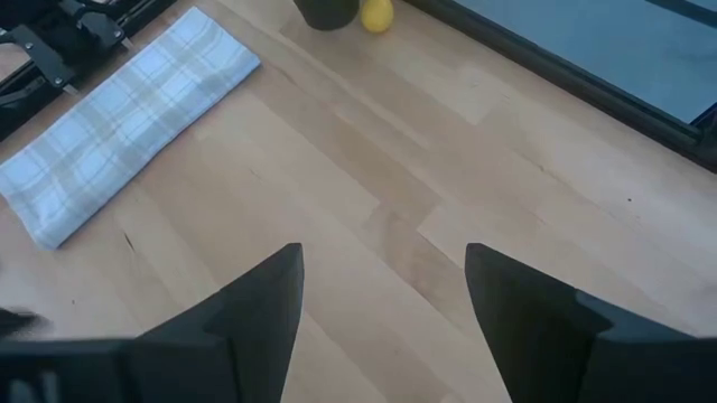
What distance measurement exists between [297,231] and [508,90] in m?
0.300

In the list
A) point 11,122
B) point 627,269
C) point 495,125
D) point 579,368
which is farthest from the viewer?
point 11,122

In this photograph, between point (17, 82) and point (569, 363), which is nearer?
point (569, 363)

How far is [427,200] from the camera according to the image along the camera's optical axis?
1.308ft

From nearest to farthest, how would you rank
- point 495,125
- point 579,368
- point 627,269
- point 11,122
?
point 579,368, point 627,269, point 495,125, point 11,122

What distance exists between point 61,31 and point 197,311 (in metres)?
0.652

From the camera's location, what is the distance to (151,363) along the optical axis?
3.9cm

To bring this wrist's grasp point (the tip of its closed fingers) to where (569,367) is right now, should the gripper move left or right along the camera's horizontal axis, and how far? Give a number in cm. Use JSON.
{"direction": "right", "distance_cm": 2.6}

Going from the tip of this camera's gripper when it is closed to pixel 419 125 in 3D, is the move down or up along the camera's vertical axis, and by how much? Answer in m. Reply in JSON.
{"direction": "up", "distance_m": 0.109}

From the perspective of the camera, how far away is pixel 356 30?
0.502 meters

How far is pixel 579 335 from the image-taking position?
2.38 inches

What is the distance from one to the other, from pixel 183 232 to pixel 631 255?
483 mm

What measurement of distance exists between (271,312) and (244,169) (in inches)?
15.85

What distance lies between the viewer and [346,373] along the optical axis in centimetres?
34.9

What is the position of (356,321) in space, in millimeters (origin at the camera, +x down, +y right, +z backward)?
(122, -4, -365)

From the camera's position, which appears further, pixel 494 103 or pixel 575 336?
pixel 494 103

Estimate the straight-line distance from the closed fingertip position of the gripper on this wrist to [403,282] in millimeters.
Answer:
272

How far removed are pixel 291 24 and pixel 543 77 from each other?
35.2 centimetres

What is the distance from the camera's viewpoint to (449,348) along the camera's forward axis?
0.341m

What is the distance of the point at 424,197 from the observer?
15.76 inches

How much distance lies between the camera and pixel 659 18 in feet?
1.448

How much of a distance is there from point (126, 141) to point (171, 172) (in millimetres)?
73

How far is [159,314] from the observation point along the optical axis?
1.317 feet

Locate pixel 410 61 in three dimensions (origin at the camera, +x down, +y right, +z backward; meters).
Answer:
(-0.183, 0.065, -0.470)

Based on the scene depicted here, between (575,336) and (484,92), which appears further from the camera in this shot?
(484,92)

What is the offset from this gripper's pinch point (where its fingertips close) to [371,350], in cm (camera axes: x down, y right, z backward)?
(12.8, 0.0, -24.4)

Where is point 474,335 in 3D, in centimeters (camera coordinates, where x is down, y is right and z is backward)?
(12.7, 10.8, -34.2)
